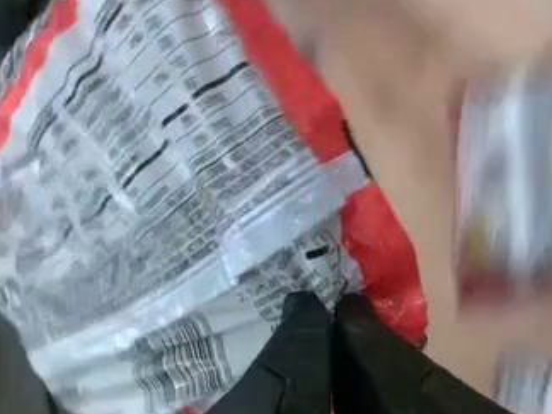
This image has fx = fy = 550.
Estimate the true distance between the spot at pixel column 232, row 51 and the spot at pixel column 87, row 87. 39 millimetres
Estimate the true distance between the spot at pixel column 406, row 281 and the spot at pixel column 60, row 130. 89 millimetres
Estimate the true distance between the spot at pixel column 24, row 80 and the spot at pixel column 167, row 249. 58 millimetres
